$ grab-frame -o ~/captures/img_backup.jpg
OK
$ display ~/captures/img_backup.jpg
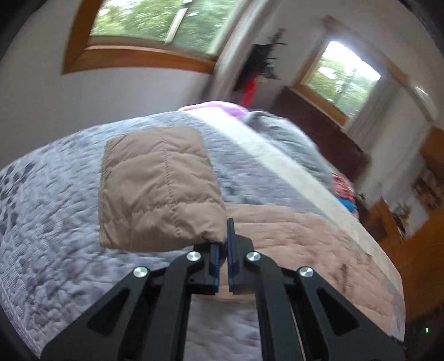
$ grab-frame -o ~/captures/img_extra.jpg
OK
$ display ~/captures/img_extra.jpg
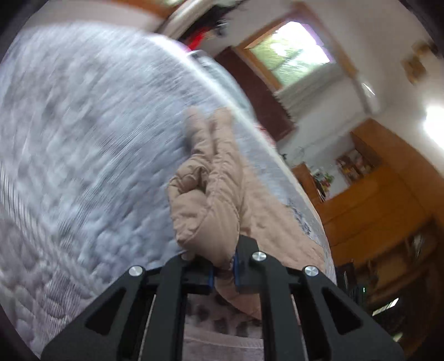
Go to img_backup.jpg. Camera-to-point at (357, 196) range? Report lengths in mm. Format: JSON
{"result_mm": 1975}
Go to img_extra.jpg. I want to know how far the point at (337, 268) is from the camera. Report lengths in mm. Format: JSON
{"result_mm": 974}
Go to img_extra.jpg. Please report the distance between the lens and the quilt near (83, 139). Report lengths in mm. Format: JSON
{"result_mm": 120}
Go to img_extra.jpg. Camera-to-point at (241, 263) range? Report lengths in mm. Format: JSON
{"result_mm": 79}
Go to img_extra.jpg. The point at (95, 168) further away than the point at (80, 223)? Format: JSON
{"result": true}
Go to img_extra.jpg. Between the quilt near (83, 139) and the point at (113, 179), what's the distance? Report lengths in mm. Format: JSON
{"result_mm": 54}
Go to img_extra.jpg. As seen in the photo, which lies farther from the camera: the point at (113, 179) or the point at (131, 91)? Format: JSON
{"result": "point at (131, 91)"}
